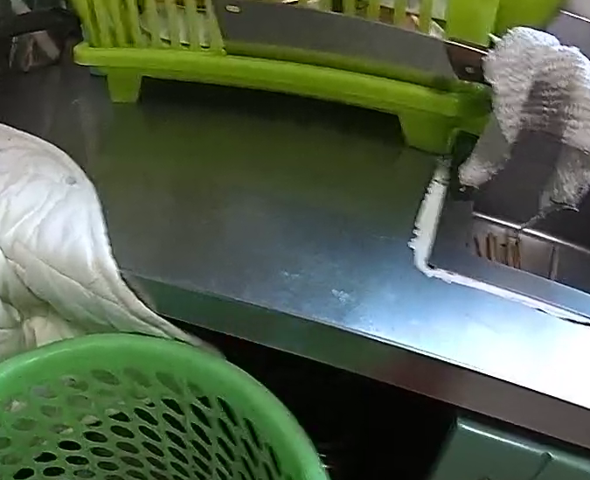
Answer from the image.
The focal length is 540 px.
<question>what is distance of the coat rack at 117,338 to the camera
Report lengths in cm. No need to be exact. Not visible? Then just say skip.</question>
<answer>skip</answer>
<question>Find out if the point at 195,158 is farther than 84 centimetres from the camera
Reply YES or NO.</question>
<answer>NO.</answer>
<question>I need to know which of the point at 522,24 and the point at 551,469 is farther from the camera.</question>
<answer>The more distant is the point at 522,24.</answer>
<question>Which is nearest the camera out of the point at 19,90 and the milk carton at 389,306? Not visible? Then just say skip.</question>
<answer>skip</answer>
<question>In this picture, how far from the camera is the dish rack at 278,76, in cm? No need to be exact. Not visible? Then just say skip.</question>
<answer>43 centimetres, roughly.</answer>
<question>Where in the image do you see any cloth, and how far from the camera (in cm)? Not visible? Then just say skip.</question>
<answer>546,104, 32 centimetres</answer>
